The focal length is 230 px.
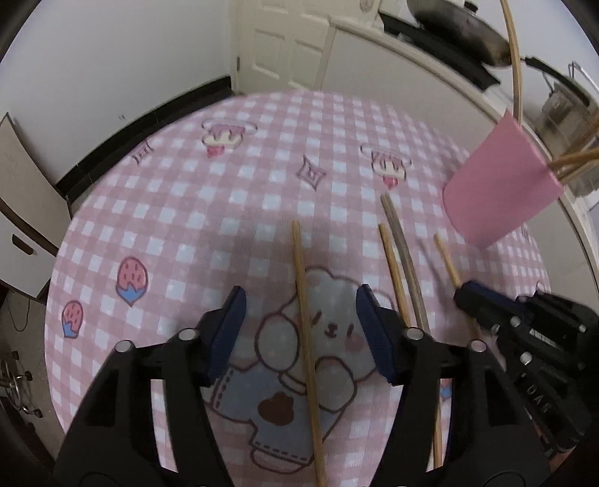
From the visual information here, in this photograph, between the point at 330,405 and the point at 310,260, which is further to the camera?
the point at 310,260

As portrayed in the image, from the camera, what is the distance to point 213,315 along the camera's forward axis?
0.085 metres

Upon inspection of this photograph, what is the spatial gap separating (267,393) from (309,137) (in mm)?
198

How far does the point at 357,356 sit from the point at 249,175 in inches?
5.64

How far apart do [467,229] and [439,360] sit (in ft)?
0.512

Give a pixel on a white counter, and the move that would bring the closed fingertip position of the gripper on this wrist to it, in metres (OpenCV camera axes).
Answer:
[411, 67], offset (0.196, -0.326, 0.170)

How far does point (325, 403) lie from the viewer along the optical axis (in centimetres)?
10.4

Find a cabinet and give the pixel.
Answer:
[22, 194]

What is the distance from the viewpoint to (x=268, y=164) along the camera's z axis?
0.574 feet

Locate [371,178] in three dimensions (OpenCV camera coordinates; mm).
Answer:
(59, -44, 185)

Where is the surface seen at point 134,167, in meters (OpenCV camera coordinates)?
(-0.143, -0.054, 0.155)

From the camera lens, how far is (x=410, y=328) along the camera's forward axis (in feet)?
0.252

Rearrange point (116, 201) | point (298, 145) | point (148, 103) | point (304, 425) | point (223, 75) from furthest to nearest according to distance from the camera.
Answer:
point (223, 75) → point (148, 103) → point (298, 145) → point (116, 201) → point (304, 425)

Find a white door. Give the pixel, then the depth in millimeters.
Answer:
[288,41], 874 millimeters

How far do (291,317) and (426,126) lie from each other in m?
0.285

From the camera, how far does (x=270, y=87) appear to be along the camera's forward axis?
117.9 centimetres

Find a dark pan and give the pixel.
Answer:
(460, 26)

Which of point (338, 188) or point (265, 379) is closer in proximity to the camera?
point (265, 379)

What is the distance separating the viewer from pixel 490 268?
165mm

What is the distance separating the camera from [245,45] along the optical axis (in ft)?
3.371

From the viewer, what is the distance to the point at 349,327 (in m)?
0.127
